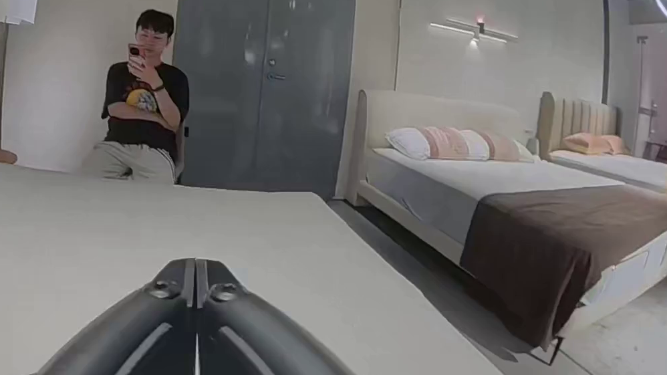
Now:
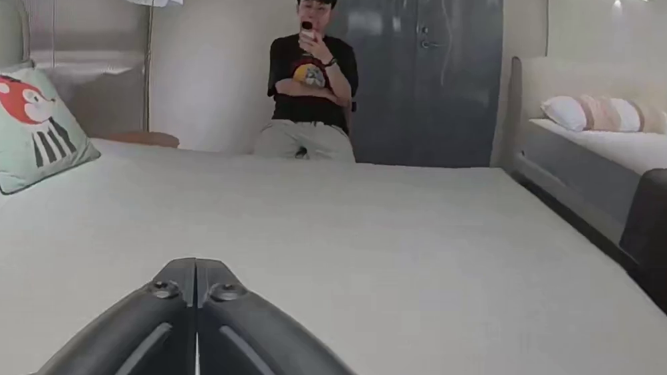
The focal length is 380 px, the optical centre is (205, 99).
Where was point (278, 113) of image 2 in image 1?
[109, 135]
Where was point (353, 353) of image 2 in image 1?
hidden
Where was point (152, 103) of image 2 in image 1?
[3, 120]
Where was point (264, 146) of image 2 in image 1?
[90, 166]
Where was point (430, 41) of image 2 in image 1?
[276, 73]
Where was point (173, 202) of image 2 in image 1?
out of view
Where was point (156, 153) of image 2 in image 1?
out of view
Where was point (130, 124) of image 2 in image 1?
out of view
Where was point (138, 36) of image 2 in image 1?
out of view
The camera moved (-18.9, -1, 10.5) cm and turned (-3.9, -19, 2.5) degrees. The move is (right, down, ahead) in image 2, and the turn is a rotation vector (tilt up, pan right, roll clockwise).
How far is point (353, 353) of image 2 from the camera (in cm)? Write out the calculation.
In image 1: hidden, so can't triangulate
Estimated depth ≈ 40.7 cm
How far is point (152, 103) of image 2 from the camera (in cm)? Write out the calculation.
In image 1: (3, 120)
Lens distortion: too large to triangulate
Estimated depth ≈ 310.1 cm
